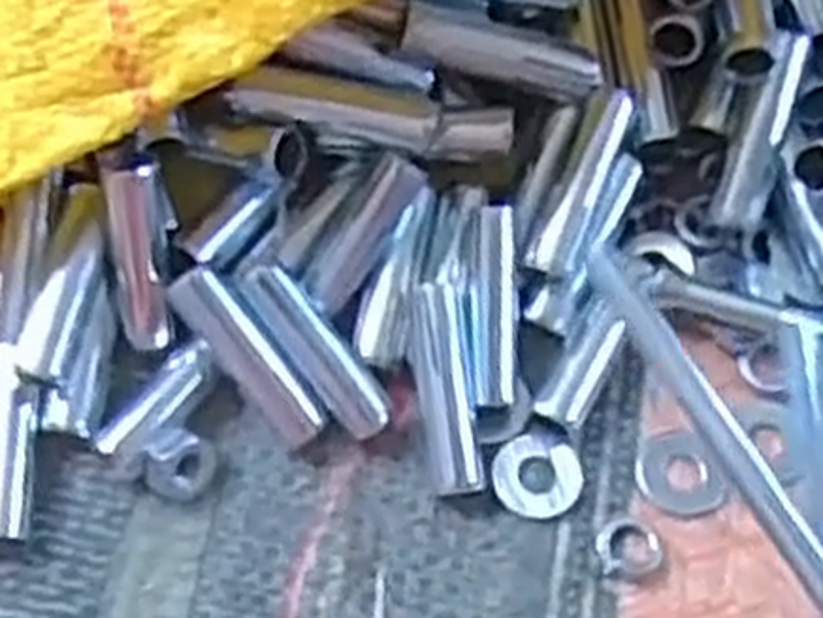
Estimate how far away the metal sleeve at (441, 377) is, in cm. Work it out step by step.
Edges: (425, 282), (460, 495)
Real span ≈ 4.5 cm
Span in the image = √((460 - 425)² + (495 - 282)²) = 216 px
Focal length ≈ 1420 px
Distance = focal length · real span / span in the image = 1420 · 4.5 / 216 = 29.6 cm
